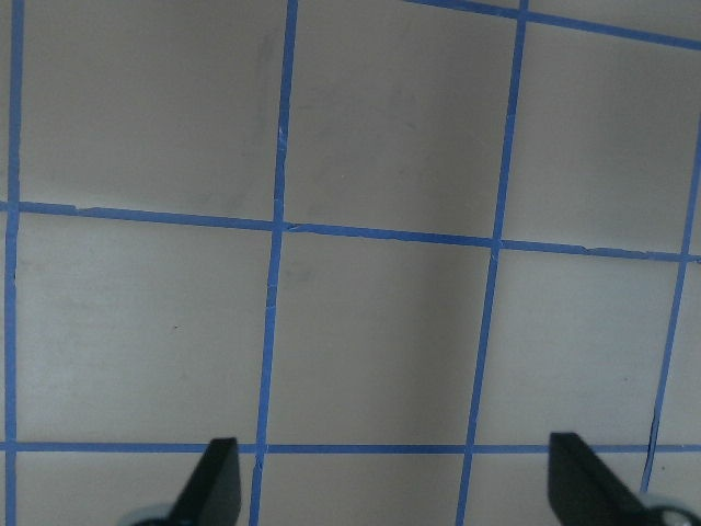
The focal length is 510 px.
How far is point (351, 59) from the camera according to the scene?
505 mm

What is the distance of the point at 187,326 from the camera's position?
51.4 centimetres

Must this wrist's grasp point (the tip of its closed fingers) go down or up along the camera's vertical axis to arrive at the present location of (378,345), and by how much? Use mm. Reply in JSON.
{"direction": "down", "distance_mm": 31}

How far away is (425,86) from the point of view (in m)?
0.52

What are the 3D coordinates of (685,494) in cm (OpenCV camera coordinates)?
(41.9, 29.3, 63.7)

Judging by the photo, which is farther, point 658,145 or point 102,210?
point 658,145

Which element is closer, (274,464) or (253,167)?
(253,167)

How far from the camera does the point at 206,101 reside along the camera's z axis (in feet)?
1.60

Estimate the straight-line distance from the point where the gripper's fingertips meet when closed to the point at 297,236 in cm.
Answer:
37.5

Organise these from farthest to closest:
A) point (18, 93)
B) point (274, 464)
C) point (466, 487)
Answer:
point (466, 487) > point (274, 464) > point (18, 93)

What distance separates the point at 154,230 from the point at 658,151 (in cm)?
54.9

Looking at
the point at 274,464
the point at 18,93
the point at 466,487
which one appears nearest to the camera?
the point at 18,93

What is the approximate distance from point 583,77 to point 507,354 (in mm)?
312

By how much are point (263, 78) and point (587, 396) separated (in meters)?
0.50

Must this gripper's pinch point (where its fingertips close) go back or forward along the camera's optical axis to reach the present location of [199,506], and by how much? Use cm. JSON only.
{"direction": "back", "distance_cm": 4.9}

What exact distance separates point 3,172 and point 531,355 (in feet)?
1.87

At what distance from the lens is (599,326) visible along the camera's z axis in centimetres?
58.7

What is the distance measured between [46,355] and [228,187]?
24.1cm

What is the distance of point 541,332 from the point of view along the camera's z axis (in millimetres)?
577

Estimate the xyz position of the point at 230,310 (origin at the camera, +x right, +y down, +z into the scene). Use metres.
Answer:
(-0.124, 0.048, 0.518)

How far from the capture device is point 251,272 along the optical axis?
51.7 centimetres

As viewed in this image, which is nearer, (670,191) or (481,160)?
(481,160)

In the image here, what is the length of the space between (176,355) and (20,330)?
0.15 meters

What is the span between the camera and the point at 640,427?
24.17 inches

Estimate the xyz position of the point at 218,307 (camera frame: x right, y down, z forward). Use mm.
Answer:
(-136, 45, 516)

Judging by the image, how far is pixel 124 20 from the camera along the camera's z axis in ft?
1.53

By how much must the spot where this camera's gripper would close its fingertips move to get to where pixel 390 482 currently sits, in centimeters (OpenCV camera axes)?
(3.0, 18.9, 41.2)
